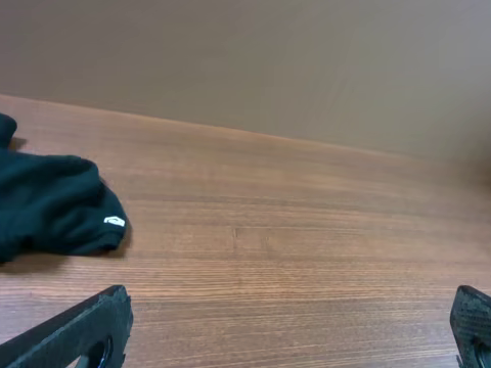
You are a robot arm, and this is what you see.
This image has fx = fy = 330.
Input: How far apart sideways are the gripper tips and the small white logo at (113, 220), and in what direction? [centimeters]
Output: left: 17.4 centimetres
Input: Determine the axial distance between the fingertips and the black garment at (44, 208). [centimeters]
Output: about 17.1 centimetres
Input: The black garment at (44, 208), left of the hand or right of it?
Output: left
Input: Estimate the camera's range to the small white logo at (113, 220). [centimeters]
Output: about 31.7 centimetres
